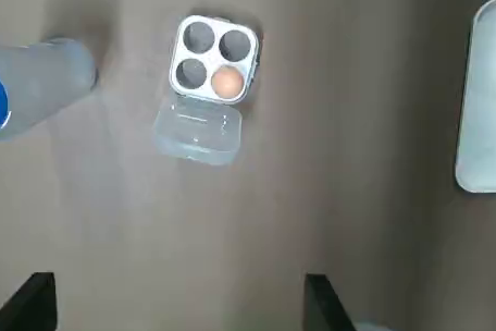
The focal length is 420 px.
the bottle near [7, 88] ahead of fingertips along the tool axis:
22.0 centimeters
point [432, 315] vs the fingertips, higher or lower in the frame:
lower
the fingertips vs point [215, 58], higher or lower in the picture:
lower
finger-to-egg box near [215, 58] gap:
42.4 centimeters
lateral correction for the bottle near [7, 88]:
left: 16.9 centimeters
